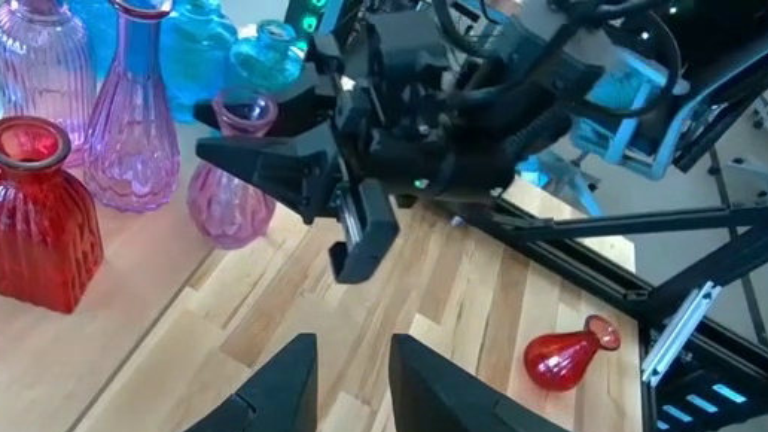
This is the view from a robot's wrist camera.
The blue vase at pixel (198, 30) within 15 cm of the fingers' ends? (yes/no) No
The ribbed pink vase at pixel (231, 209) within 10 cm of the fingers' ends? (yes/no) No
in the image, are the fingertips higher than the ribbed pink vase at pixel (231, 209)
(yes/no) No
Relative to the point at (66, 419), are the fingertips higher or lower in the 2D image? Higher
